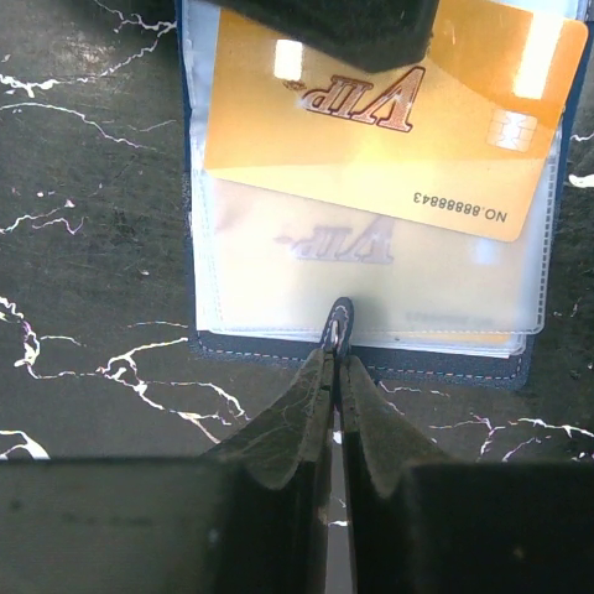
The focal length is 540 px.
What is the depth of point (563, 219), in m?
0.15
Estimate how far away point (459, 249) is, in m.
0.14
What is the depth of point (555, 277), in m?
0.16
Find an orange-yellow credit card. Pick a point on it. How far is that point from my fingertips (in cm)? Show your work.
Where the fingertips would meet: pixel (334, 365), depth ≈ 14.9 cm
Orange-yellow credit card: pixel (412, 142), depth ≈ 13.4 cm
Forward = object depth - fingertip depth = 13.4 - 14.9 = -1.5 cm
Right of the fingertips ≈ 2.0 cm
Down from the fingertips ≈ -5.8 cm
Total distance = sqrt(forward^2 + right^2 + down^2) = sqrt((-1.5)^2 + 2.0^2 + (-5.8)^2) = 6.3 cm
